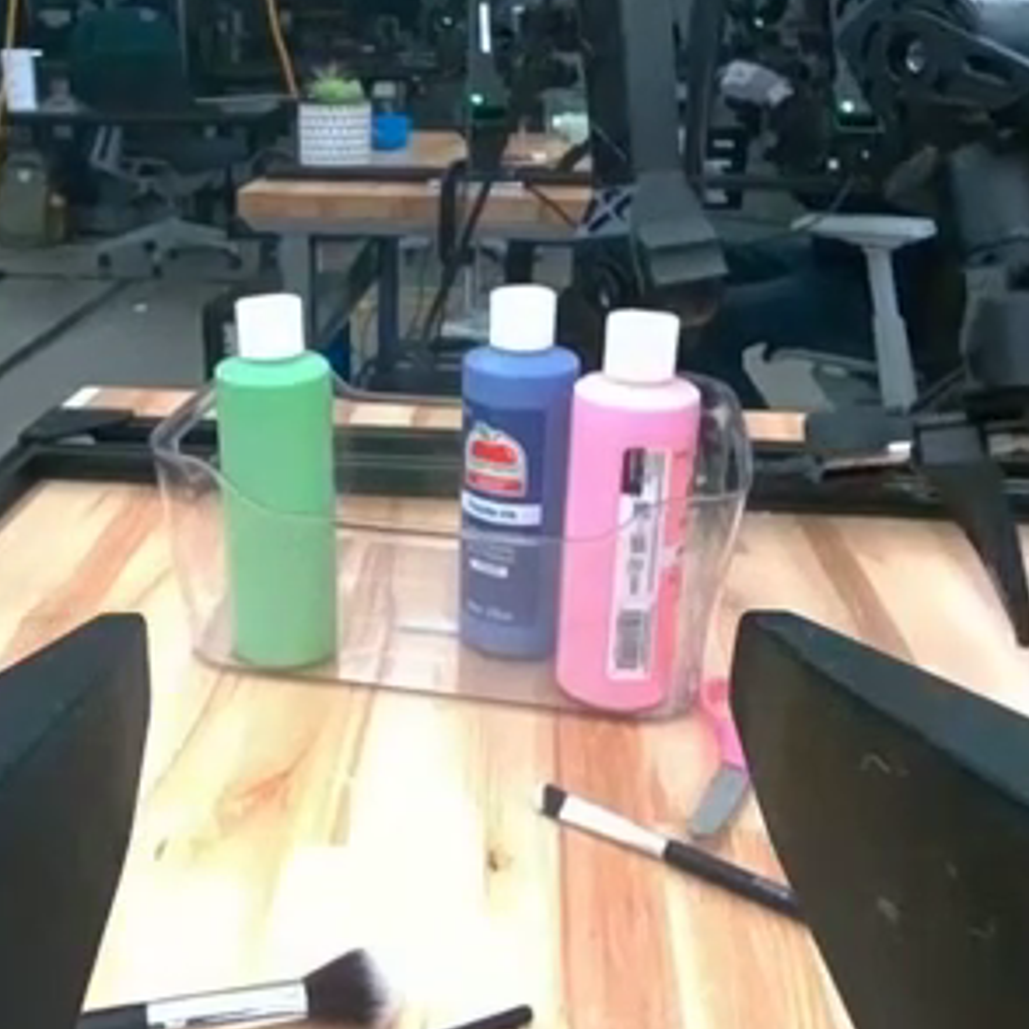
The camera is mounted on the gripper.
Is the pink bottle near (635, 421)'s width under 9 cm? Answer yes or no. Yes.
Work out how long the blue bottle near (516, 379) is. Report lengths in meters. 0.155 m.
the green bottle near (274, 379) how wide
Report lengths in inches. 1.8 in.
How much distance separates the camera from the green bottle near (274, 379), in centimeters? 46.2 cm.
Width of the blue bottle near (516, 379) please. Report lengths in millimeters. 42 mm.
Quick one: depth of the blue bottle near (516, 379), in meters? 0.458 m.
